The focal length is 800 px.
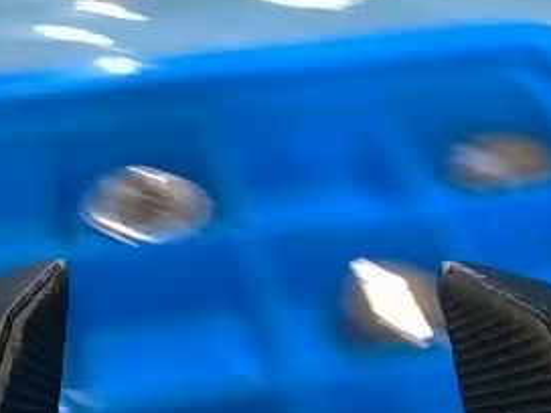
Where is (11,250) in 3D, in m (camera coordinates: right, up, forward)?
(-0.072, -0.012, 0.207)

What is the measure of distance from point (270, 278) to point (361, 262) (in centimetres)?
2.5

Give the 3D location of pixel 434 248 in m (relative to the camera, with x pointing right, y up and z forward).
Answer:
(0.042, -0.011, 0.225)

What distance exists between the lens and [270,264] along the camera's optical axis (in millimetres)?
211

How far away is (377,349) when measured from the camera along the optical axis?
197 mm

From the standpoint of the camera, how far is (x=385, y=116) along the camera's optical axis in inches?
9.99

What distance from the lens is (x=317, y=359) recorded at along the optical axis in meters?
0.201

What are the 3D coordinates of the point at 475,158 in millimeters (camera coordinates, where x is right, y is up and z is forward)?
(59, 14, 252)

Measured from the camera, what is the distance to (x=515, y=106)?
10.24 inches

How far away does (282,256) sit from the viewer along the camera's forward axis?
21.2cm

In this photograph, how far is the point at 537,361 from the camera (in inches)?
3.27

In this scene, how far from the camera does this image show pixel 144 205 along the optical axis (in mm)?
224

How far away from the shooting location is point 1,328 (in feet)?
0.248
